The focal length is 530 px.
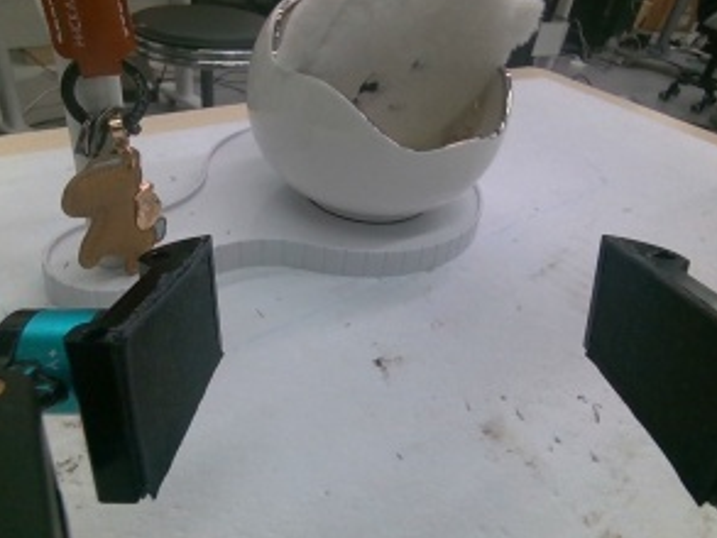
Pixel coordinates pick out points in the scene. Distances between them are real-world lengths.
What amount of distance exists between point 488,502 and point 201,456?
0.098m

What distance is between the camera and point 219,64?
3.221ft

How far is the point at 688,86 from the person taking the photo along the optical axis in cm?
331.9

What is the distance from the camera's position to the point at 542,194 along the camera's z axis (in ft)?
1.243

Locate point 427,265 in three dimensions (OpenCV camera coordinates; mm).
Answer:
(36, -2, 283)

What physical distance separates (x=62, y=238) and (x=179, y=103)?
1.847 metres

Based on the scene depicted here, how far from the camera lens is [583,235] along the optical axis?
33.9 centimetres

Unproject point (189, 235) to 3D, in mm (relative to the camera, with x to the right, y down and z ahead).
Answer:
(-82, -16, 257)

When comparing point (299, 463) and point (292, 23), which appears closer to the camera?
point (299, 463)

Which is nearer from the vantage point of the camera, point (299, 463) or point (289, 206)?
point (299, 463)

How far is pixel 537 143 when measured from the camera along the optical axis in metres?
0.461

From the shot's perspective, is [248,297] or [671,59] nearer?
[248,297]

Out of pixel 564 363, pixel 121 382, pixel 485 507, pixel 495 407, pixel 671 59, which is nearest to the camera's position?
pixel 121 382

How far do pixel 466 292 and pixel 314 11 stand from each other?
151 millimetres

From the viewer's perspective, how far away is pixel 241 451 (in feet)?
0.598

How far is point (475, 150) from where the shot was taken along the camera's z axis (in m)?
0.252

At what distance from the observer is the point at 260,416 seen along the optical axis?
0.637ft

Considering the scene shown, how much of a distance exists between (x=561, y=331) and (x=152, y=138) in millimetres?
280

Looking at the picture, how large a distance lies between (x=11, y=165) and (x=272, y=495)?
0.859ft

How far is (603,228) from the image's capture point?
1.151ft

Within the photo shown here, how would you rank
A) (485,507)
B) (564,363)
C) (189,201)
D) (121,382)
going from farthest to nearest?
1. (189,201)
2. (564,363)
3. (485,507)
4. (121,382)

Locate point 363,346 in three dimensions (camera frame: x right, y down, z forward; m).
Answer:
(0.002, 0.033, 0.232)

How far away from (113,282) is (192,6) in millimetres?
1131
